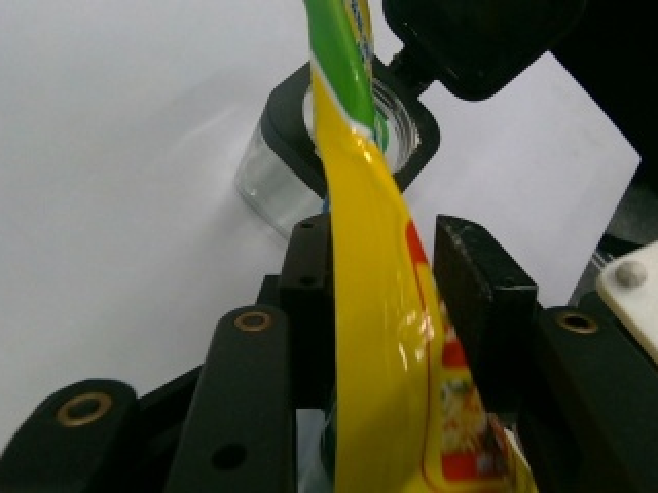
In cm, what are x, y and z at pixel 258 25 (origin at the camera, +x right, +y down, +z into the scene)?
(-4.8, -14.9, 30.0)

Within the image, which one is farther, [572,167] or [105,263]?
[572,167]

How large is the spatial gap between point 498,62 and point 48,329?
0.801 feet

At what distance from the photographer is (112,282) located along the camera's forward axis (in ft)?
0.743

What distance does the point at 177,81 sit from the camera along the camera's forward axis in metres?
0.268

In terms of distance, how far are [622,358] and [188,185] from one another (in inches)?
9.11

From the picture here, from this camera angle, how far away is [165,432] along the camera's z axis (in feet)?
0.224

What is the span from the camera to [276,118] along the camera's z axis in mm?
193

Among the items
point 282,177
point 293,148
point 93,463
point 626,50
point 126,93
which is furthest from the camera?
point 626,50

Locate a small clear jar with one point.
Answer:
[280, 173]

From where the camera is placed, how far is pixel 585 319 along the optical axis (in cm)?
7.4

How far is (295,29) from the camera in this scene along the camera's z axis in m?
0.311

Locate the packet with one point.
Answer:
[383,339]

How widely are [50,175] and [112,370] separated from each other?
10.4 centimetres

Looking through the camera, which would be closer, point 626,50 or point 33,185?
point 33,185

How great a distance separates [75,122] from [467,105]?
0.276m

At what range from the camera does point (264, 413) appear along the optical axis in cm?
5.6

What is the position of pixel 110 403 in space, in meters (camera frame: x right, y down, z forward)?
(-0.029, 0.021, 0.059)

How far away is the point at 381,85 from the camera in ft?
0.724
